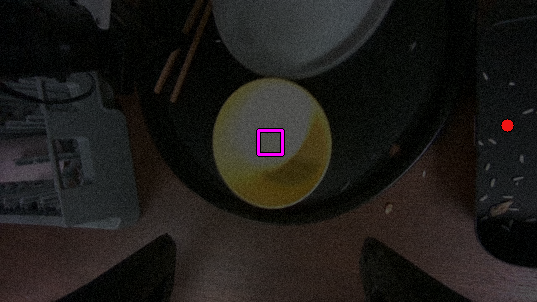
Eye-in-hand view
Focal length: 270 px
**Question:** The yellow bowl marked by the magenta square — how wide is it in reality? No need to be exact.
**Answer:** approx. 118 mm

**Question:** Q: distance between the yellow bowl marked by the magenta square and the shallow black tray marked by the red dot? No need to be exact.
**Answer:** approx. 199 mm

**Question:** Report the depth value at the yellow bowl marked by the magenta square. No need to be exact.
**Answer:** approx. 284 mm

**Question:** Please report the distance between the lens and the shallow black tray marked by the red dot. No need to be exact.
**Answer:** approx. 210 mm

